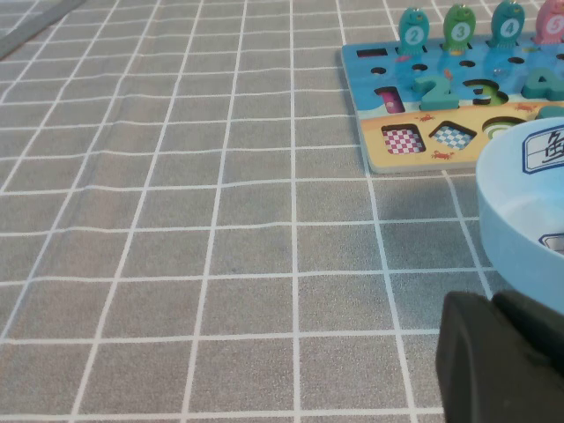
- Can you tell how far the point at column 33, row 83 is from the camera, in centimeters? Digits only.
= 48.2
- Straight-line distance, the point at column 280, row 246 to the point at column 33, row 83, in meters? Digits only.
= 0.316
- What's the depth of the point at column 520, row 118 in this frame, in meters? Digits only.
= 0.375
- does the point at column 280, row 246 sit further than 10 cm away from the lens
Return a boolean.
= true
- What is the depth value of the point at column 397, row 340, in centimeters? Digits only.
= 25.1
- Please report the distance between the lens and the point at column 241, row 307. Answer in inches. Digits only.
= 10.7
